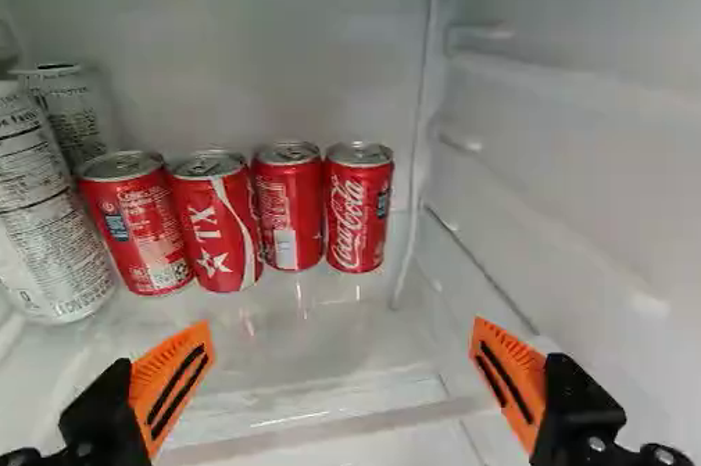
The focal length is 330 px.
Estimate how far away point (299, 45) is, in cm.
30.0
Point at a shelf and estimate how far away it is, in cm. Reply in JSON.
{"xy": [288, 394], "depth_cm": 39.1}
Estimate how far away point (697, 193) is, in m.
0.142
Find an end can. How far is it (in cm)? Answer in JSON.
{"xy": [361, 208], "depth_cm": 26.1}
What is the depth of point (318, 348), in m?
0.438
